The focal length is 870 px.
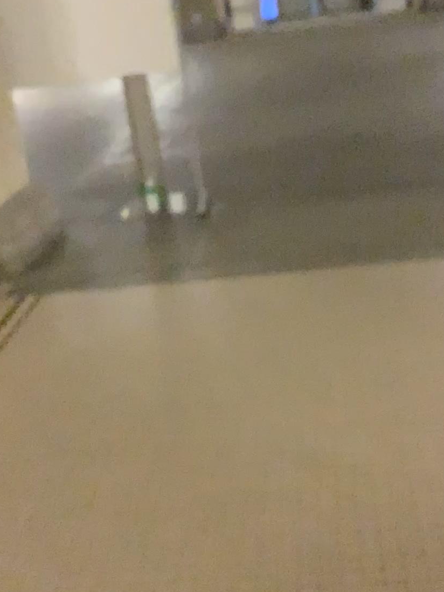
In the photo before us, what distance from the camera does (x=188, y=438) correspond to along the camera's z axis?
2.39 meters

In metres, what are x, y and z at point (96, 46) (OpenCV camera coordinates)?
(-0.65, -1.29, 4.52)

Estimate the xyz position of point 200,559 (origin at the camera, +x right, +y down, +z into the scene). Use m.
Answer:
(-0.05, 0.57, 1.90)

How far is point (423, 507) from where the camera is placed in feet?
6.45

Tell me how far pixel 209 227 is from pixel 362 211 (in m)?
0.75

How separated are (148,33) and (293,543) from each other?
3.24 meters

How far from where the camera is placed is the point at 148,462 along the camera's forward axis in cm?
230

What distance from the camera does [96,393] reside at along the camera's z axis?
8.87 ft

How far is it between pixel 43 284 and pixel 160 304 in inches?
28.3

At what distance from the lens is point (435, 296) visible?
3056mm

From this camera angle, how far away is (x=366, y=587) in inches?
68.9

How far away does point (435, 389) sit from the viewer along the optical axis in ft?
8.04

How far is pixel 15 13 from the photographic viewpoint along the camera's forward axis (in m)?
4.51

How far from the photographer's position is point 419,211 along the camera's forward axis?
4.06 metres

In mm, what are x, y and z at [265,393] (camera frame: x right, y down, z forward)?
(129, 287, 2560)

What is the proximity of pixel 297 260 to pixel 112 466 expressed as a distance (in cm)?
156
